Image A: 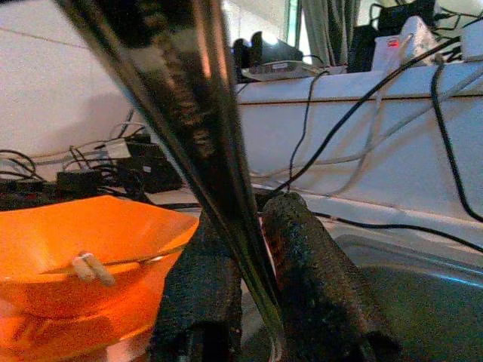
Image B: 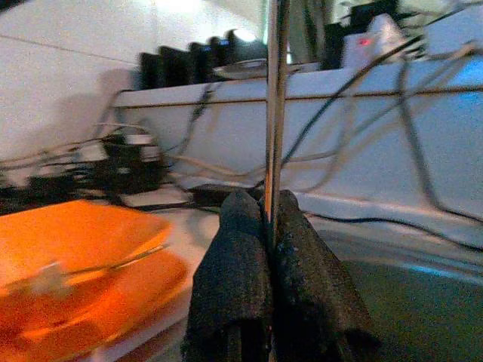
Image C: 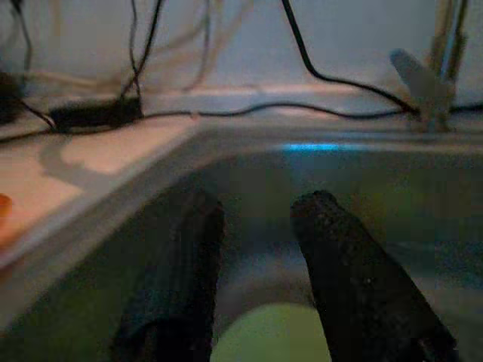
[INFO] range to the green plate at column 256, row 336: 28.3 cm.
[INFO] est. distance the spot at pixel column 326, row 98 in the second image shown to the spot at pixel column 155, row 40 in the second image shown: 65.7 cm.
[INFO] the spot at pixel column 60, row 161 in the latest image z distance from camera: 33.9 cm.
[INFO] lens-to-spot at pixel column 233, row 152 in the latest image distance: 31.7 cm.
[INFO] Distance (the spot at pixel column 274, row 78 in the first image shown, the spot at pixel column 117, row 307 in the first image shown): 42.4 cm.
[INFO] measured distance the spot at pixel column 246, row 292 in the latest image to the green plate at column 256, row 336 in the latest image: 5.3 cm.
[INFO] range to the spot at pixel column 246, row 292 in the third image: 32.9 cm.
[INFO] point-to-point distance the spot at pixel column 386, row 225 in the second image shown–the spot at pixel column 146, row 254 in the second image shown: 34.1 cm.
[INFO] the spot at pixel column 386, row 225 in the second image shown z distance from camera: 42.3 cm.
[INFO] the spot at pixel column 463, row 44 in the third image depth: 26.3 cm.
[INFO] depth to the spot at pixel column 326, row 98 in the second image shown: 45.3 cm.
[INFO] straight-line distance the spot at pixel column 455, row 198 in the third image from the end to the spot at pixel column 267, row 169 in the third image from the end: 29.0 cm.
